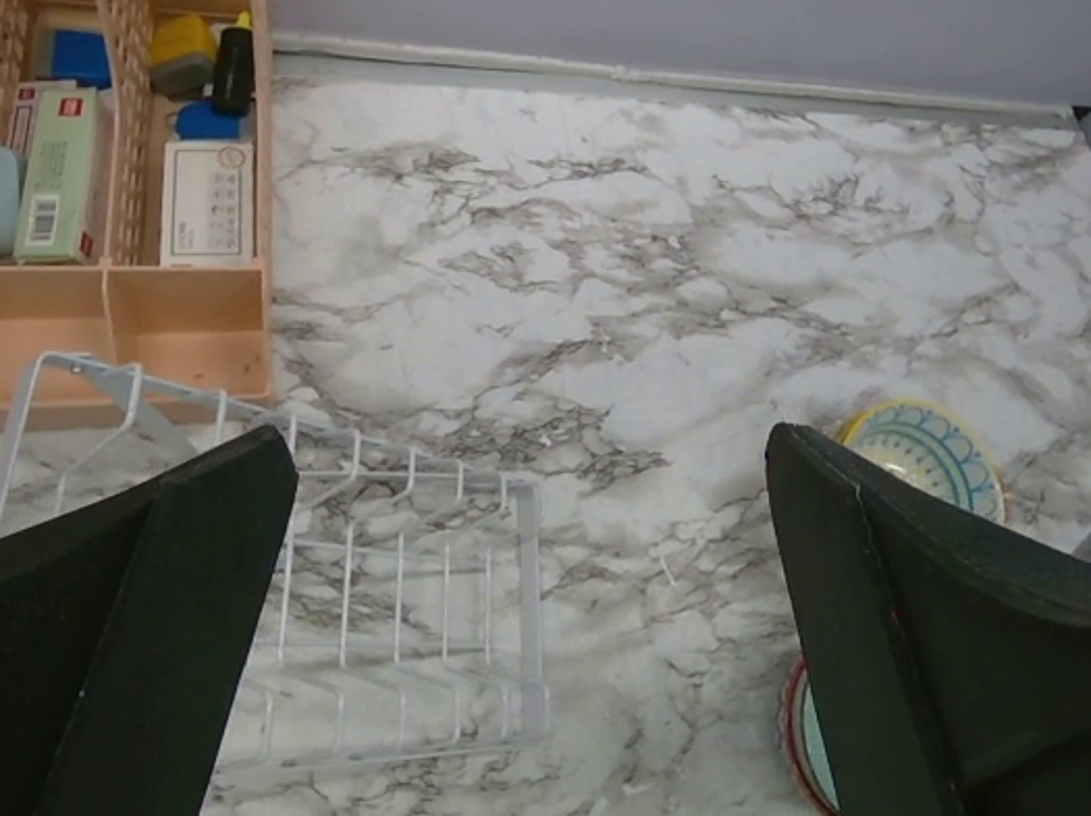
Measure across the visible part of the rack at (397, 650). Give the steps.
Physical span ≈ 21.1 cm
Edge pixels: (223, 778), (318, 414)
Span in pixels = sqrt((318 - 223)^2 + (778 - 414)^2) = 376 px
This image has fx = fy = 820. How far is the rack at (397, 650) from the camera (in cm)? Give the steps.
Depth = focal length * physical span / span in pixels = 820 * 21.1 / 376 = 46.0 cm
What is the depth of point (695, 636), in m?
0.54
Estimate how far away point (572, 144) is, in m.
0.68
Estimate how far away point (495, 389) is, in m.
0.57
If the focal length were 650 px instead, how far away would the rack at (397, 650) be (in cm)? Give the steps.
Depth = focal length * physical span / span in pixels = 650 * 21.1 / 376 = 36.5 cm
